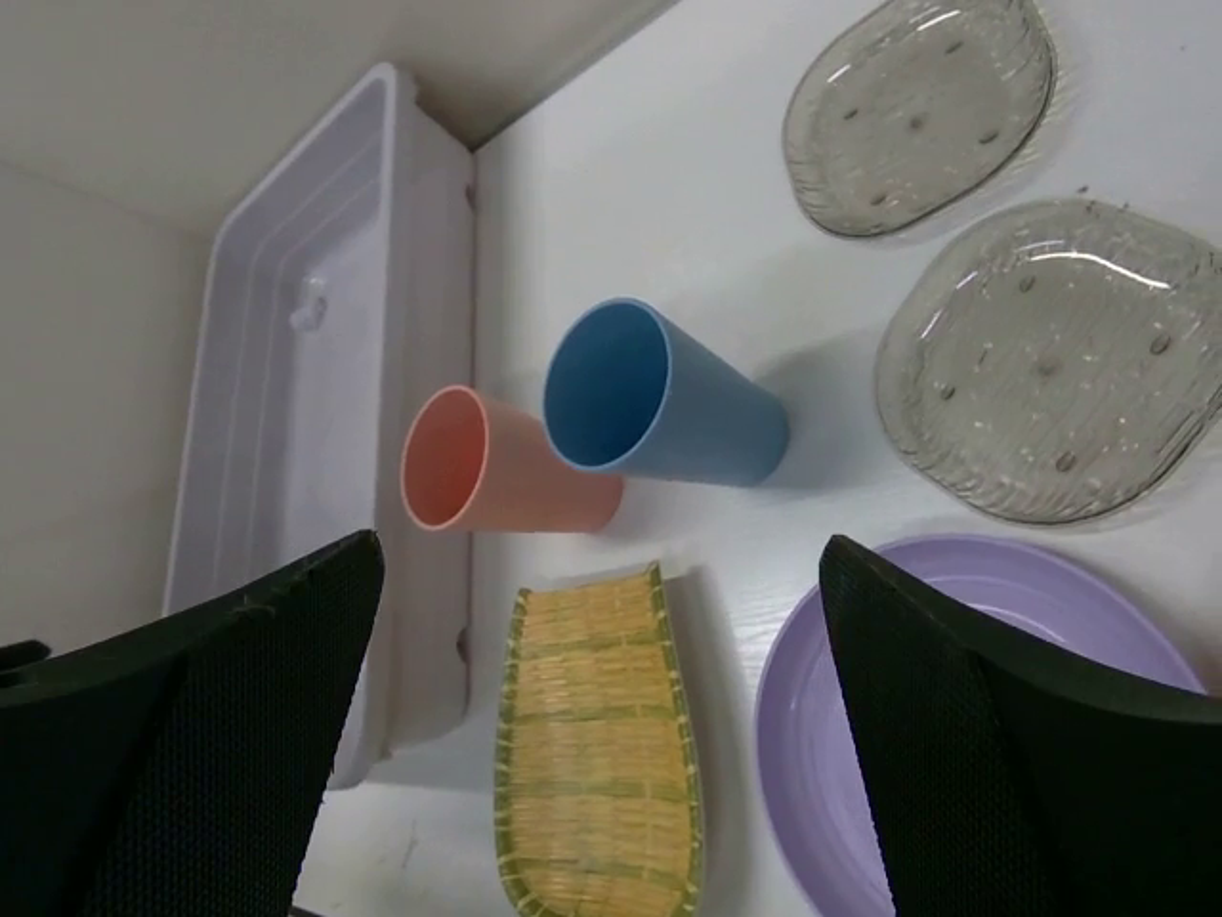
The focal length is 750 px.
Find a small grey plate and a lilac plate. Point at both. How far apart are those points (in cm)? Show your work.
Small grey plate: at (1051, 363), depth ~ 34.6 cm
Lilac plate: at (1020, 583), depth ~ 32.3 cm
Gap across the image ~ 10.2 cm
Depth gap = 34.6 - 32.3 = 2.3 cm
Distance = sqrt(gap across the image**2 + depth gap**2) = sqrt(10.2**2 + 2.3**2) = 10.5 cm
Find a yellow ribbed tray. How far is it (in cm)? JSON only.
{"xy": [600, 835], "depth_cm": 45.7}
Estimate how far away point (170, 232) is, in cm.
88.8
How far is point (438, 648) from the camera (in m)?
0.551
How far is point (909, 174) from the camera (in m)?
0.414
